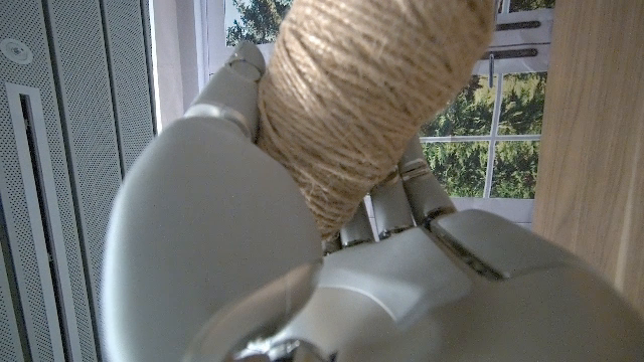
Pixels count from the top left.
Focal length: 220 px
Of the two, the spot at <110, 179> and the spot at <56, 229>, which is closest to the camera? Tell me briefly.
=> Going with the spot at <56, 229>.
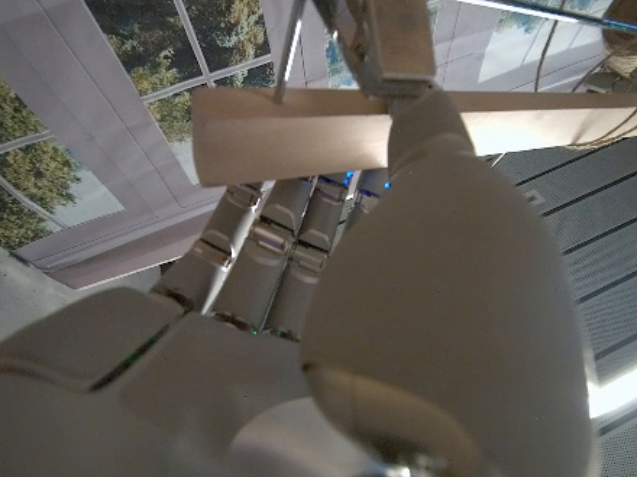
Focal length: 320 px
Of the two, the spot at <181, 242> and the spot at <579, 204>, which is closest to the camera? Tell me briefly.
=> Going with the spot at <181, 242>.
